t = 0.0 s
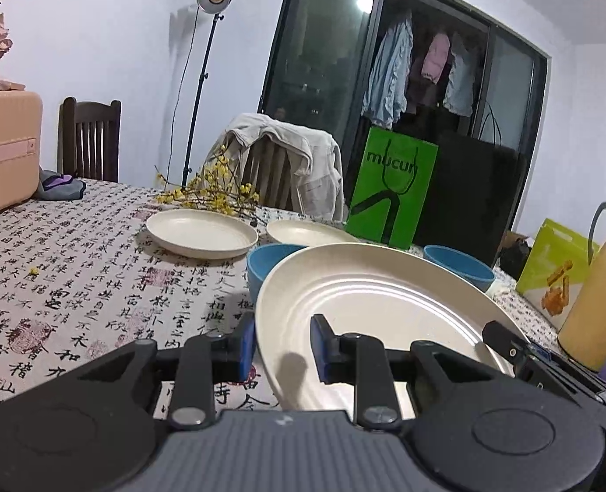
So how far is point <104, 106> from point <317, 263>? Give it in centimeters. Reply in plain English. Looks like 129.1 cm.
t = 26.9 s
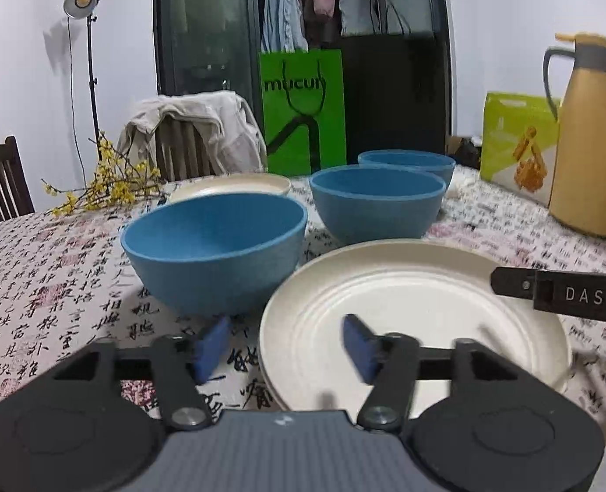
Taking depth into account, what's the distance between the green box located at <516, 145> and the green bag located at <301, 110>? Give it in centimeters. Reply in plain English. Around 46.1 cm.
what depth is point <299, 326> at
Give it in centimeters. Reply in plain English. Depth: 22.5 cm.
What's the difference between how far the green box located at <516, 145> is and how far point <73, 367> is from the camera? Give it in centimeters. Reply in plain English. 47.1 cm farther.
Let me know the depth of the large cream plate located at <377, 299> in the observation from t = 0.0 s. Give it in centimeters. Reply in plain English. Roughly 22.5 cm.
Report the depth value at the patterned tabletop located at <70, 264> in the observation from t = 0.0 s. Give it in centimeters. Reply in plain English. Roughly 38.2 cm from the viewpoint.
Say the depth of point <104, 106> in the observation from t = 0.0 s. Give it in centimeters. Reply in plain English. Maybe 105.1 cm.
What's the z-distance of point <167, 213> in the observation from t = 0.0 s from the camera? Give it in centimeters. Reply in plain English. Somewhere near 59.4 cm.
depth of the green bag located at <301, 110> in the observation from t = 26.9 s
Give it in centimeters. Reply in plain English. 65.3 cm or so.
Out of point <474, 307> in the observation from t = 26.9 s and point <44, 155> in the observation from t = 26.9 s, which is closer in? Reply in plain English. Point <474, 307> in the observation from t = 26.9 s is the nearer one.
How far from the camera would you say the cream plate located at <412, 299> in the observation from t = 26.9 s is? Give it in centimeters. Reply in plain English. Close to 25.9 cm.
